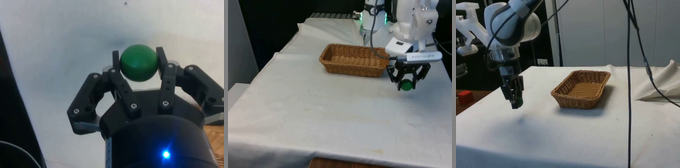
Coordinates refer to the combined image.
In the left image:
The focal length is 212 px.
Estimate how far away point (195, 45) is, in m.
0.290
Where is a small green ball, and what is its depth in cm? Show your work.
Position in the image: (138, 62)
Endpoints: (139, 44), (139, 81)
Apparent size = 81 - 44 = 37 px
True size ≈ 3.5 cm
Depth = focal length * true size / apparent size = 212 * 3.5 / 37 = 20.1 cm
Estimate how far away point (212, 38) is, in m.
0.280
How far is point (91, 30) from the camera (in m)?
0.291
